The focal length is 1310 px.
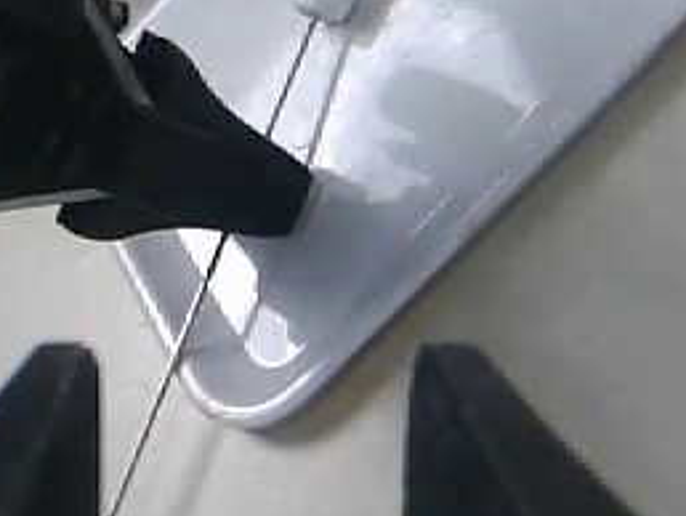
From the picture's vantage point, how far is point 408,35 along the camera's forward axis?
0.390 metres

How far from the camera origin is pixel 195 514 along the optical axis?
377mm

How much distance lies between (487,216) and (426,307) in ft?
0.101

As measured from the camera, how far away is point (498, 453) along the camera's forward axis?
98mm

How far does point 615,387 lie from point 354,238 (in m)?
0.091

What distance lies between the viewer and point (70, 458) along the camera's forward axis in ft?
0.333

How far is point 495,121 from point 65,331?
0.168 metres

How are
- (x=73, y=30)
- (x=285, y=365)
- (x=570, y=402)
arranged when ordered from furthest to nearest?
(x=285, y=365)
(x=570, y=402)
(x=73, y=30)

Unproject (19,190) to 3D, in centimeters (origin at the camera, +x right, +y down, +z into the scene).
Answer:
(-7.4, -1.5, 29.5)

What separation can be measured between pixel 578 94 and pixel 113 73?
4.87 inches

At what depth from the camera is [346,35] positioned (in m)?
0.406

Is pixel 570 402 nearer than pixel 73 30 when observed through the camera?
No

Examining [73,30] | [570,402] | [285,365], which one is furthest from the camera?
[285,365]

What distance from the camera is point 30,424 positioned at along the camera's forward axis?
0.325 ft

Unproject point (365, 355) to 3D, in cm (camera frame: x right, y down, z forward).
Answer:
(0.6, 2.6, 36.2)

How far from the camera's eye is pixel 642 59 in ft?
1.084

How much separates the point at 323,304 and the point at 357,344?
2.5 centimetres

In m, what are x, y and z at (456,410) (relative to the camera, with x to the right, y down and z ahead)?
(0.009, 0.012, 0.104)

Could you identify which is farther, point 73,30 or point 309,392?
point 309,392

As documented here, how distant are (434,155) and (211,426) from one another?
10.1 cm

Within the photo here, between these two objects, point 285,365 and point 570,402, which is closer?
point 570,402

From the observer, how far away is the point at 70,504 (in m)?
0.103

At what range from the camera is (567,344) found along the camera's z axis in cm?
32.7
